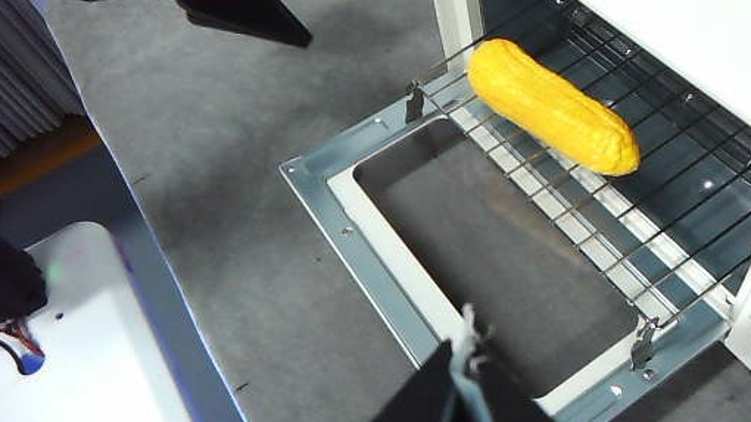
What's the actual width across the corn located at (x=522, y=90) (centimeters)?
3.9 centimeters, roughly.
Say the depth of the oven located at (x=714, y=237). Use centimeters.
It's 44.0 centimeters away.
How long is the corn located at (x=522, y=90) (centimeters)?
Somewhere around 12.9 centimeters.
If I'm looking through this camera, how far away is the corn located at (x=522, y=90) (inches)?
16.4 inches or so.
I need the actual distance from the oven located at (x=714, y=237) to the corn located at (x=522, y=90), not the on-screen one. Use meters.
About 0.161 meters apart.
